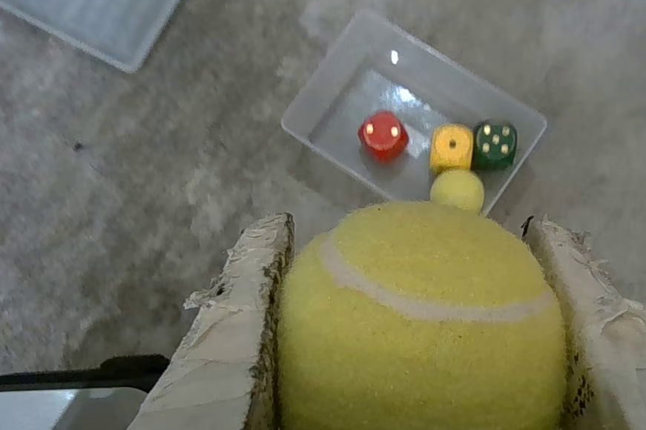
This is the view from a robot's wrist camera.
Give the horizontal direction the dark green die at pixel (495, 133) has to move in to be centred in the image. left
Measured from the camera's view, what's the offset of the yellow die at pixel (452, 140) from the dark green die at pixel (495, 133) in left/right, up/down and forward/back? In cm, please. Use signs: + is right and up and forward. [-5.1, -0.8, 0.5]
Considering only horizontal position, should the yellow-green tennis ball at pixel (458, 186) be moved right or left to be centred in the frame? left
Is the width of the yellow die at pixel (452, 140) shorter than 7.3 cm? Yes.
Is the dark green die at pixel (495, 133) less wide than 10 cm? Yes.
